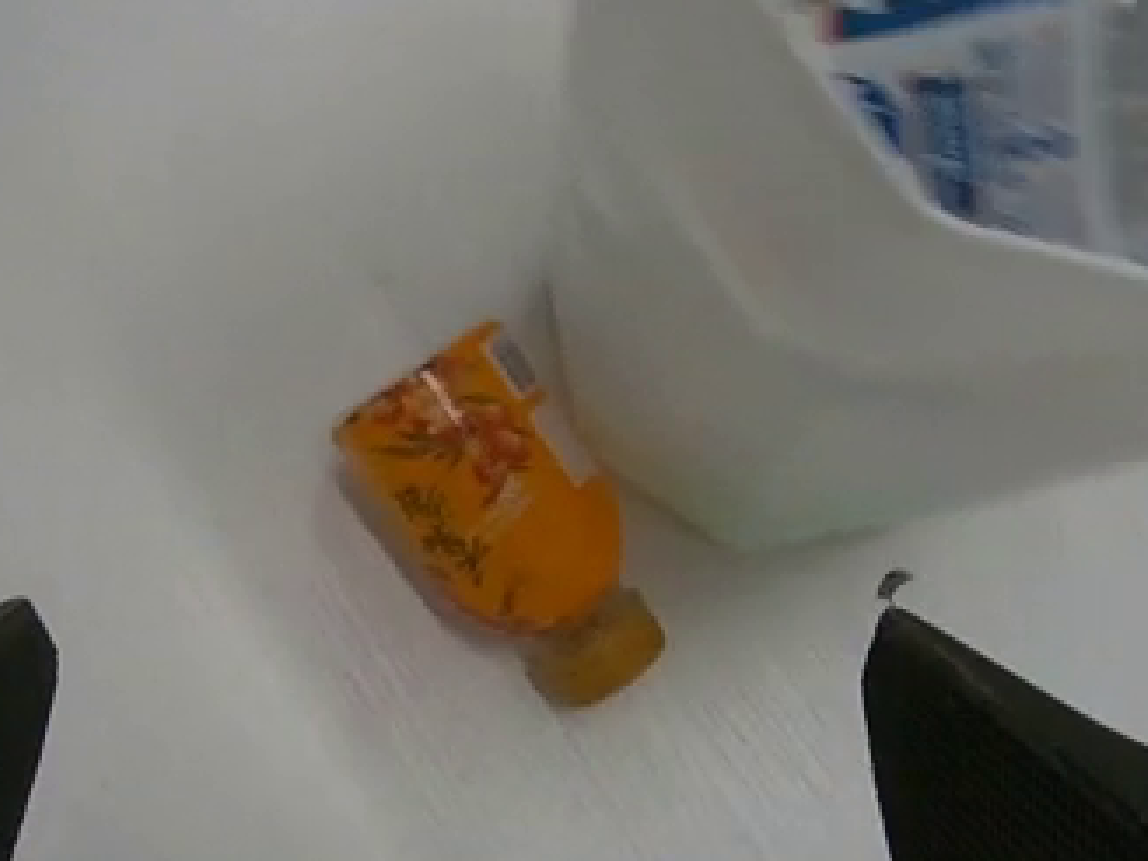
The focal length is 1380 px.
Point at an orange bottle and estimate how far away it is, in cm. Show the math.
Location: (463, 453)
Edges: (410, 374), (625, 685)
Apparent span = √((625 − 410)² + (685 − 374)²) = 378 px
True span ≈ 11.6 cm
Distance from the camera = focal length × true span / apparent span = 1380 × 11.6 / 378 = 42.3 cm
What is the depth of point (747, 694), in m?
0.454
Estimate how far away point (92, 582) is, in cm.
44.6
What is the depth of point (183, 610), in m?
0.446
